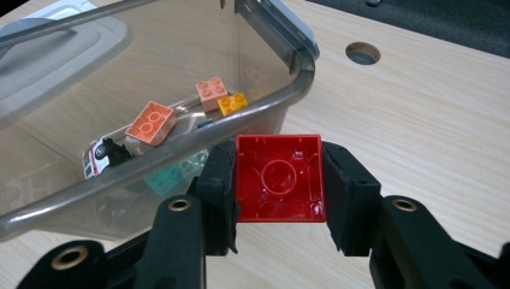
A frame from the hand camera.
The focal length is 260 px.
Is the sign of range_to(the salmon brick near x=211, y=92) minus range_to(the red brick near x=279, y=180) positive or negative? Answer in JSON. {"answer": "positive"}
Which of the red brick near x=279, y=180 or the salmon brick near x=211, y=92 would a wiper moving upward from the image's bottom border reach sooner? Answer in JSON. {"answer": "the red brick"}
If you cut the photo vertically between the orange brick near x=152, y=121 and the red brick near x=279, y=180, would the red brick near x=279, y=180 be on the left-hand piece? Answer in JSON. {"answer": "no"}
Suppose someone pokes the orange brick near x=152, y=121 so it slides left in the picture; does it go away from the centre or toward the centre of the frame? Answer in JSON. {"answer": "away from the centre"}
